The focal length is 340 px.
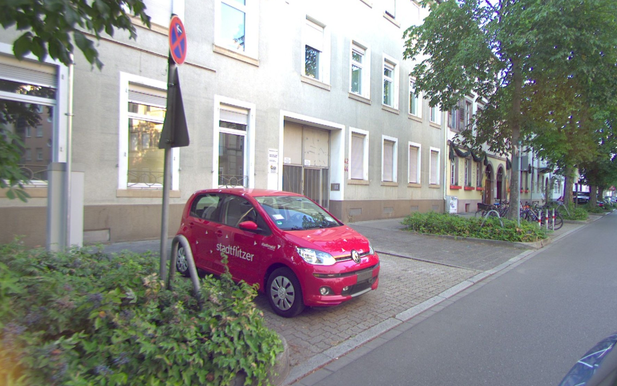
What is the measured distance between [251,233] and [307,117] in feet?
27.1

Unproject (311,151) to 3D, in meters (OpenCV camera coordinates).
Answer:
(0.10, -1.56, 13.41)

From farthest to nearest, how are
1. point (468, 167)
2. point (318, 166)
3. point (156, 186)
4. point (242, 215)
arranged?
1. point (468, 167)
2. point (318, 166)
3. point (156, 186)
4. point (242, 215)

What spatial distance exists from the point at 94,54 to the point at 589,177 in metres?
37.9

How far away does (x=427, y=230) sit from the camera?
11.7m

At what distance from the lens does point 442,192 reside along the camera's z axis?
2059 cm

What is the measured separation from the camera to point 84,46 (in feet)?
6.11

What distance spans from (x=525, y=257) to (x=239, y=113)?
8547 mm

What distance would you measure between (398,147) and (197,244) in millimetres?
13305

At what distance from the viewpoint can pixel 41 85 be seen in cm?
709

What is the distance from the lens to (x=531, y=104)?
12776 millimetres

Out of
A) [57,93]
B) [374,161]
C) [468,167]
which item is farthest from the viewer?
[468,167]

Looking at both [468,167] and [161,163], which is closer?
[161,163]

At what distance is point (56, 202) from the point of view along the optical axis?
4985 millimetres

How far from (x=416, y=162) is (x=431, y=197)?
238cm

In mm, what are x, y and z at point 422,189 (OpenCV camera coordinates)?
(6273, -207, 18754)

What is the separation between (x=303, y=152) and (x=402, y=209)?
6.73 metres

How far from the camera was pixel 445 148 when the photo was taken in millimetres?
20791

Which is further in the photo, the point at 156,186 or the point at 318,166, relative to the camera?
the point at 318,166

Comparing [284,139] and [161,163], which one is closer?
[161,163]

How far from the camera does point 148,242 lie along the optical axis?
806 cm

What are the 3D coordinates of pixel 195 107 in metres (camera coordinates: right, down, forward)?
(-3.07, -2.21, 9.32)

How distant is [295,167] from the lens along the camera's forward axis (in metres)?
15.6
